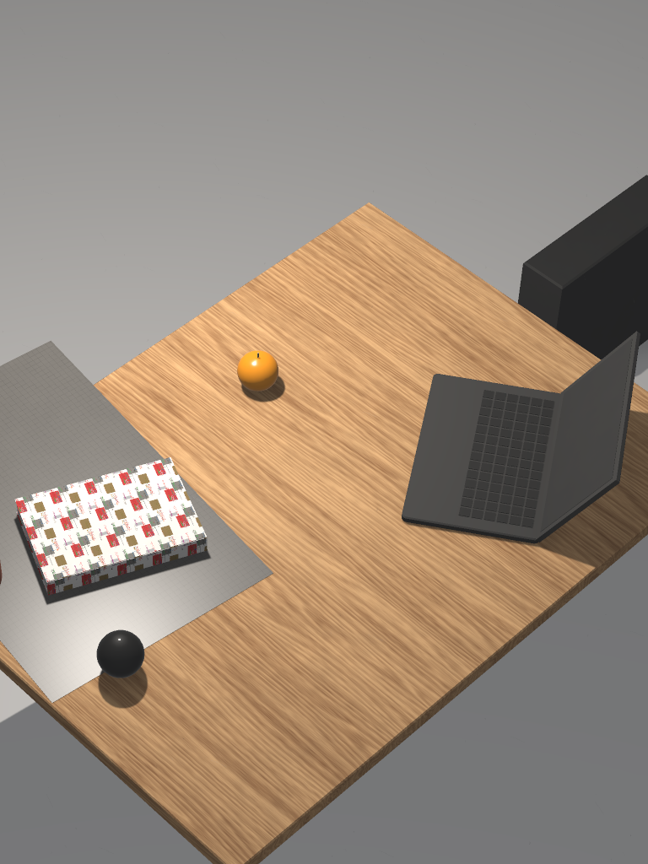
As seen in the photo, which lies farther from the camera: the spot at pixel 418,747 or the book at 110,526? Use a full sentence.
Ranking the spot at pixel 418,747 and the book at 110,526 by depth, the farther comes out as the spot at pixel 418,747.
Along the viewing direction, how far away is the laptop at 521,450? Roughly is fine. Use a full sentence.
Measured from the camera, the laptop at 521,450 is 3.4m away.
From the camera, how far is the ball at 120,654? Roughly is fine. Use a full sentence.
The camera sees the ball at 120,654 at a depth of 3.0m.
